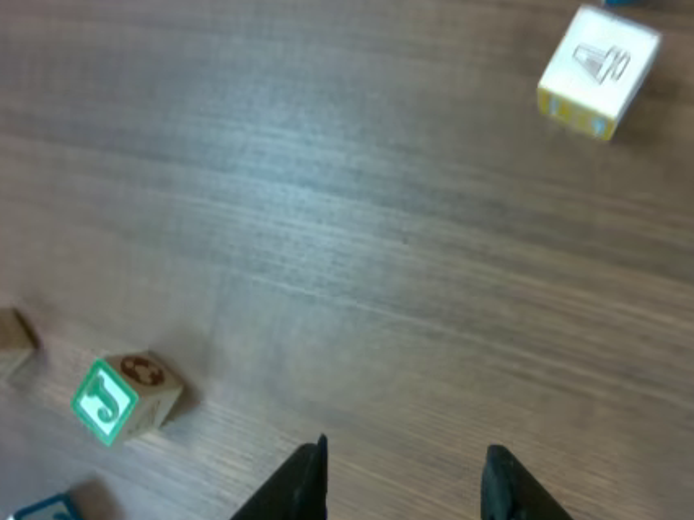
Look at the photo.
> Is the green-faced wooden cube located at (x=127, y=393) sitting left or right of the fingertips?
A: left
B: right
A: left
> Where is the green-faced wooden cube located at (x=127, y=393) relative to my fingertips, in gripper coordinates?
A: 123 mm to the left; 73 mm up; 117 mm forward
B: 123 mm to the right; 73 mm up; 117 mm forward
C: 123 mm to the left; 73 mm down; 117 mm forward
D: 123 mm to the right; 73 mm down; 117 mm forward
C: 123 mm to the left; 73 mm down; 117 mm forward
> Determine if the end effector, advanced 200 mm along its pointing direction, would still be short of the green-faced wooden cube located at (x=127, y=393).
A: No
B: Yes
A: No
